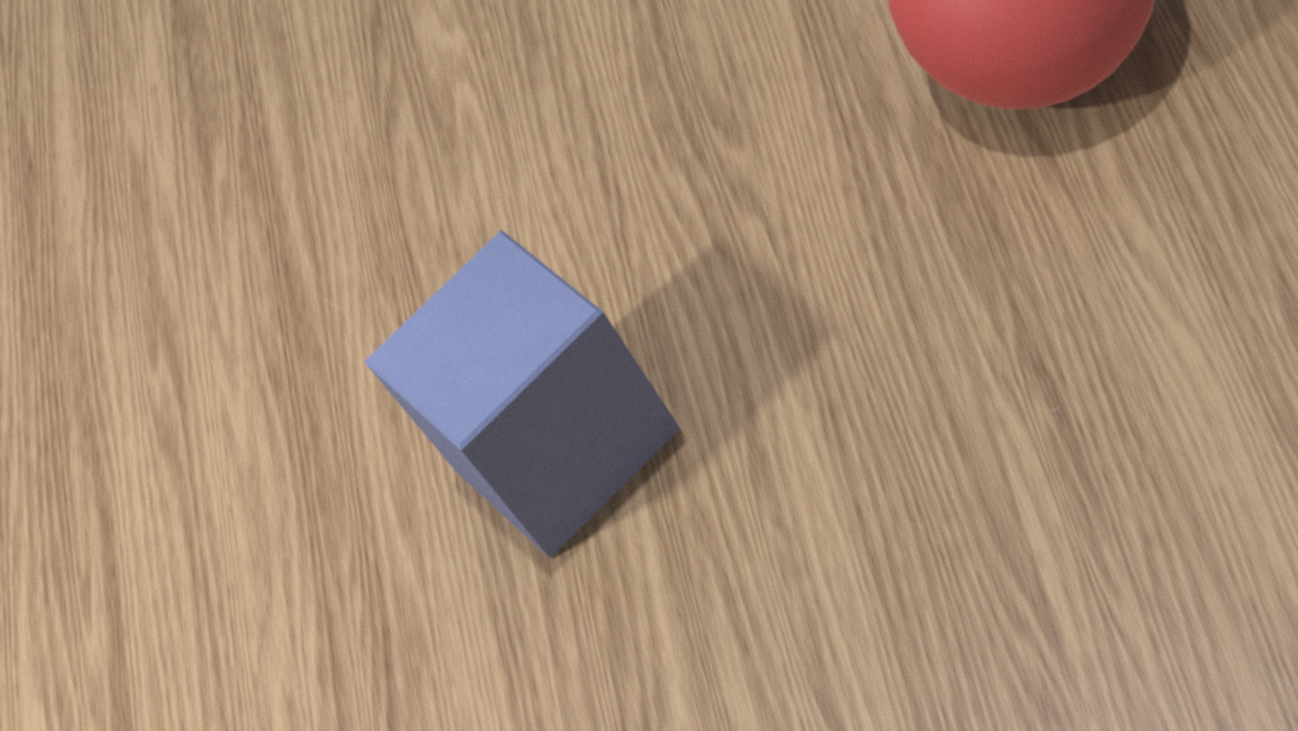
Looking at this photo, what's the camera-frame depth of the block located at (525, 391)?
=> Approx. 694 mm
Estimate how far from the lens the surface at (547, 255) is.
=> Approx. 809 mm
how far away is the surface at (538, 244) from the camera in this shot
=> Approx. 813 mm
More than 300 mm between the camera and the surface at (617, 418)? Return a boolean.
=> True
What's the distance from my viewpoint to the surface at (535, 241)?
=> Approx. 814 mm
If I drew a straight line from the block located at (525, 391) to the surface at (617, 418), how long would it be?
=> Approx. 44 mm
